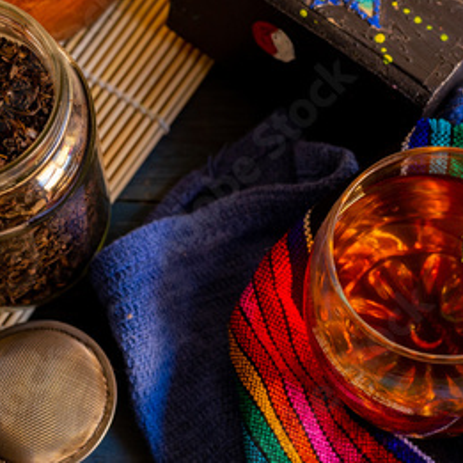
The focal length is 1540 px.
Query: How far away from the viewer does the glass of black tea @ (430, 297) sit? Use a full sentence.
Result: Relative to the camera, the glass of black tea @ (430, 297) sits at a depth of 56 cm.
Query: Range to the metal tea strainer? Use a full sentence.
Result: From the look of it, the metal tea strainer is 61 cm from the camera.
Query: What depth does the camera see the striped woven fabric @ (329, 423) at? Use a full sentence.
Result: From the look of it, the striped woven fabric @ (329, 423) is 59 cm from the camera.
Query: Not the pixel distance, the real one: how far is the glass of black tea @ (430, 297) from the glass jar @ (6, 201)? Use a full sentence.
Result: Measured in 3D, the distance from the glass of black tea @ (430, 297) to the glass jar @ (6, 201) is 16 cm.
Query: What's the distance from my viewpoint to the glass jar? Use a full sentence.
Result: The glass jar appears at a camera distance of 55 cm.
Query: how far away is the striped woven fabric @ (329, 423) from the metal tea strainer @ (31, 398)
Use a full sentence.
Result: Measured point to point, the metal tea strainer @ (31, 398) and the striped woven fabric @ (329, 423) are 12 cm apart.
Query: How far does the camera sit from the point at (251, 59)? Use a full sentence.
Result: Seen from the camera, the point at (251, 59) lies at a depth of 64 cm.
